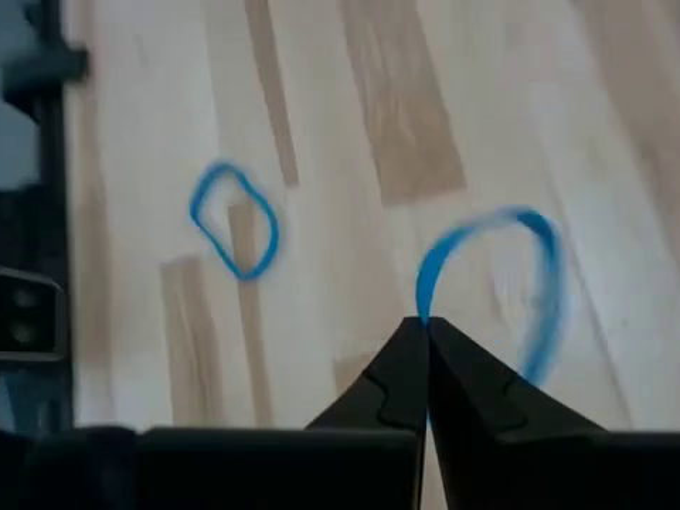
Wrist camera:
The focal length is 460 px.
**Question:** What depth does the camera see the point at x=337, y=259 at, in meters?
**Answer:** The camera is 0.248 m from the point at x=337, y=259.

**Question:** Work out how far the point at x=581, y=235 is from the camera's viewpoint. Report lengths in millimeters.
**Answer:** It's 223 mm away.

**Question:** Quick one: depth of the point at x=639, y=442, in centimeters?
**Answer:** Somewhere near 3.2 cm.

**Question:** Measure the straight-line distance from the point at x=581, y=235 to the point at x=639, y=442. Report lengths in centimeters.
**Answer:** About 21.7 cm, straight-line.

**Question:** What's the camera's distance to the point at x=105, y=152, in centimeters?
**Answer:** It's roughly 29.7 cm from the lens.

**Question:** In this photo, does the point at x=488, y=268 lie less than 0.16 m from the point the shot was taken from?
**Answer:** No.

